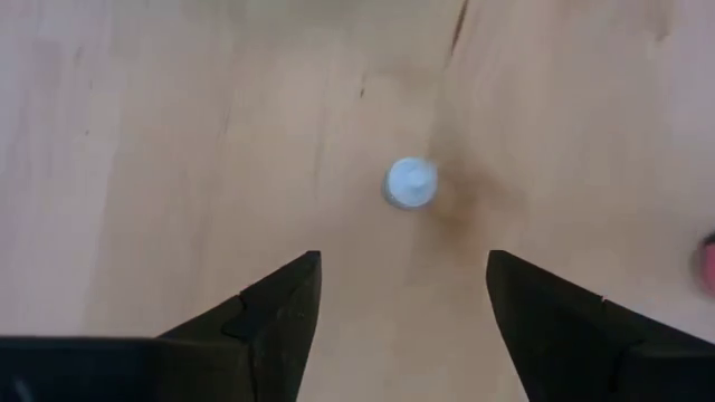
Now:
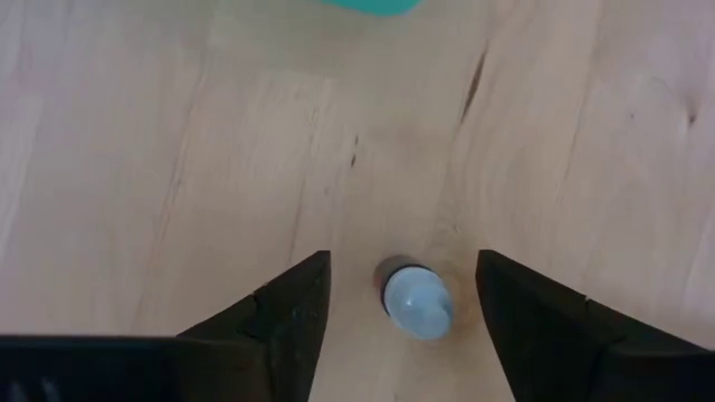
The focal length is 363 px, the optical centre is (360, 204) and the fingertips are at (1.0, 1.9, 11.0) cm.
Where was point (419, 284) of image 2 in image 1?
[414, 168]
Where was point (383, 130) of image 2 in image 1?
[384, 68]
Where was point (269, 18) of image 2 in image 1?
out of view
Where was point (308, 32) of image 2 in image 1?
out of view
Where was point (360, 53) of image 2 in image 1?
[361, 7]
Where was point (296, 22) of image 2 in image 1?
out of view
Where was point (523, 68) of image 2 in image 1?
[502, 6]
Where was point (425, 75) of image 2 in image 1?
[416, 20]
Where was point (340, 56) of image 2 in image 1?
[344, 11]
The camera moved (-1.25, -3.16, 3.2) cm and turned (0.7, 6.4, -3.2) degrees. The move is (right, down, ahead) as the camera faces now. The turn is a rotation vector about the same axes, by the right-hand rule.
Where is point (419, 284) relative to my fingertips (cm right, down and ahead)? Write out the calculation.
In image 1: (414, 168)
Lens distortion: small
With the camera's turn undone = (414, 168) rotated by (-0.7, -6.4, 3.2) degrees = (375, 175)
Shift in y = 175 − 284 = -109 px
Pixels from centre = 175 − 204 = -29 px
Depth = (focal length × move down − pixels from centre × move ahead) ÷ shift = (363 × (-3.16) − (-29) × 3.2) ÷ (-109) = (-1147.08 − (-92.8)) ÷ (-109) = -1054.28 ÷ (-109) = 9.7 cm
Right of the camera = (x − centre x) × depth ÷ focal length = (419 − 360) × 9.7 ÷ 363 = 1.6 cm
Down from the camera = (y − centre y) × depth ÷ focal length = (284 − 204) × 9.7 ÷ 363 = 2.1 cm
Offset = (right, down, depth) − fingertips = (1.6, 2.1, 9.7) − (1.0, 1.9, 11.0) = (0.6, 0.2, -1.3) cm
Would the fingertips close on that exact spot? yes
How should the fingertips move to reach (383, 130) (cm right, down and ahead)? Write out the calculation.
In image 1: (384, 68)
Lens distortion: small
With the camera's turn undone = (384, 68) rotated by (-0.7, -6.4, 3.2) degrees = (351, 74)
Shift in y = 74 − 130 = -56 px
Pixels from centre = 74 − 204 = -130 px
Depth = (focal length × move down − pixels from centre × move ahead) ÷ shift = (363 × (-3.16) − (-130) × 3.2) ÷ (-56) = (-1147.08 − (-416)) ÷ (-56) = -731.08 ÷ (-56) = 13.1 cm
Right of the camera = (x − centre x) × depth ÷ focal length = (383 − 360) × 13.1 ÷ 363 = 0.8 cm
Down from the camera = (y − centre y) × depth ÷ focal length = (130 − 204) × 13.1 ÷ 363 = -2.7 cm
Offset = (right, down, depth) − fingertips = (0.8, -2.7, 13.1) − (1.0, 1.9, 11.0) = (-0.2, -4.6, 2.1) cm
Would the fingertips close on that exact spot? no
